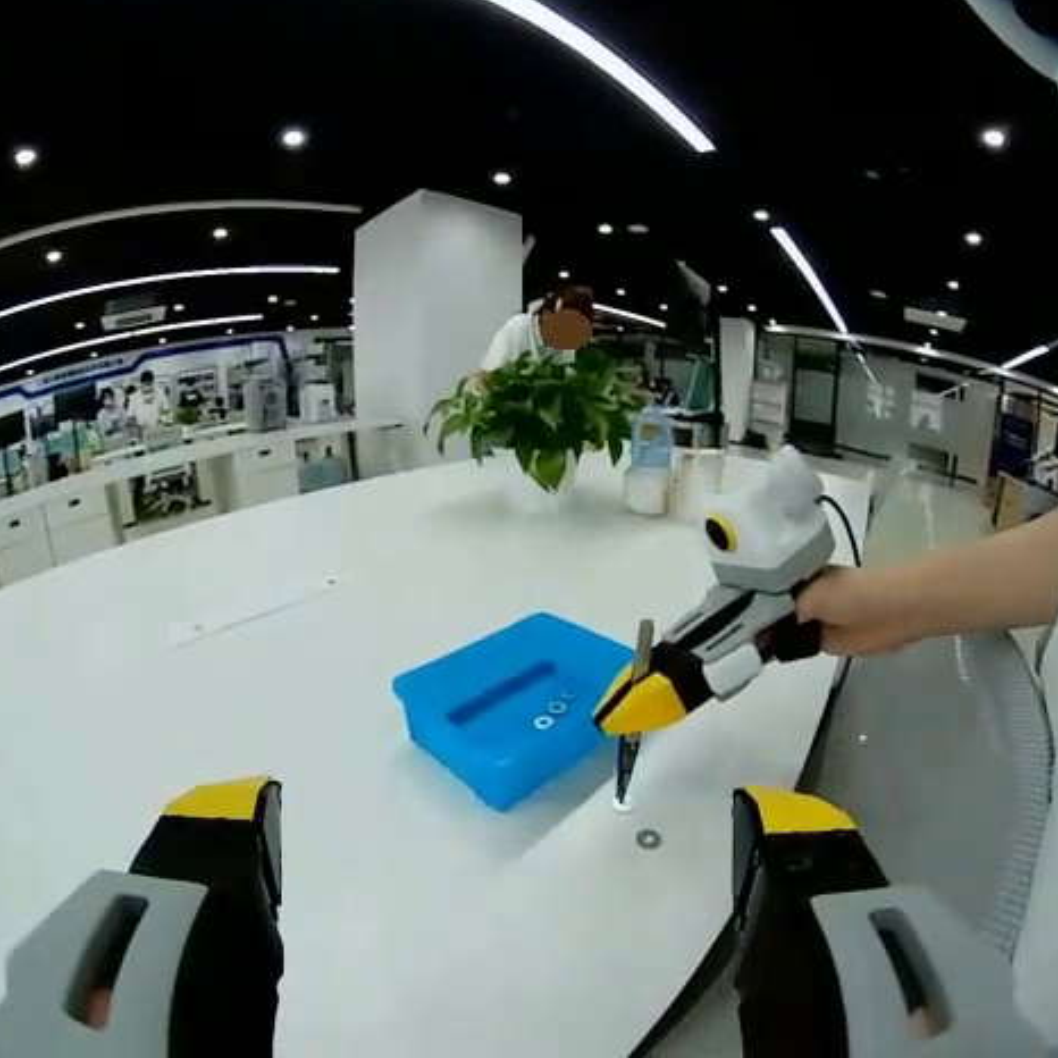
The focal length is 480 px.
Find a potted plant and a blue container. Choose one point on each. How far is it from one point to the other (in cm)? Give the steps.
Potted plant: at (543, 409), depth ≈ 77.4 cm
Blue container: at (502, 707), depth ≈ 38.8 cm
Offset across the image ≈ 37.7 cm
Depth offset = 77.4 - 38.8 = 38.6 cm
Straight-line distance = sqrt(offset across the image^2 + depth offset^2) = sqrt(37.7^2 + 38.6^2) = 54.0 cm
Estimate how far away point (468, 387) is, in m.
0.900
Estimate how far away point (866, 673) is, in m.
0.388
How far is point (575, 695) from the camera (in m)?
0.399
